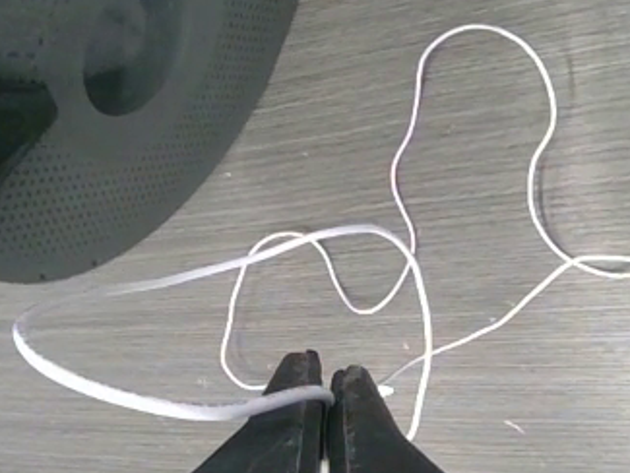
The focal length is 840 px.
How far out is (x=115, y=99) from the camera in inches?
12.07

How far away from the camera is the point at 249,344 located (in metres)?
0.436

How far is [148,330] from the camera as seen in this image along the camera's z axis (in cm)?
46.6

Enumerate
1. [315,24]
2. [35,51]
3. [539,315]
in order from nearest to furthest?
[35,51]
[539,315]
[315,24]

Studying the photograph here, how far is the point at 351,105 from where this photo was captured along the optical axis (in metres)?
0.387

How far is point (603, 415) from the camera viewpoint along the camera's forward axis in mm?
357

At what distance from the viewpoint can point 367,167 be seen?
1.276ft

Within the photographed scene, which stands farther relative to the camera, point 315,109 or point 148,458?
point 148,458

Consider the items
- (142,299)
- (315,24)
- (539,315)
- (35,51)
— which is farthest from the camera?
(142,299)

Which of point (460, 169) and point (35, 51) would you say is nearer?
point (35, 51)

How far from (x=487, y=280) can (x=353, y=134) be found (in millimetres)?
90

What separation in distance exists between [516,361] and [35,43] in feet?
0.777

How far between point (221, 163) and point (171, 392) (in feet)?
0.441

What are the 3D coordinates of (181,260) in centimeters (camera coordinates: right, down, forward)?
(-7.0, 1.3, 44.7)

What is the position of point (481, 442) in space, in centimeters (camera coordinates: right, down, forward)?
(7.8, 9.7, 38.6)

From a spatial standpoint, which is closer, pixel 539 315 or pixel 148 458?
pixel 539 315

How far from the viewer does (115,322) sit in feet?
1.564

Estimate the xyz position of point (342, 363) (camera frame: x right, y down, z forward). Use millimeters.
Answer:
(14, 63, 413)

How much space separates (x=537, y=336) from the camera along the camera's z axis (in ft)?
1.196

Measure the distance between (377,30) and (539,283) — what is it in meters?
0.133

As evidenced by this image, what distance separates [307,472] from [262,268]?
0.334 m

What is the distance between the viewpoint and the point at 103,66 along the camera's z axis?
0.295 meters

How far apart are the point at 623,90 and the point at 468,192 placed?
0.252ft
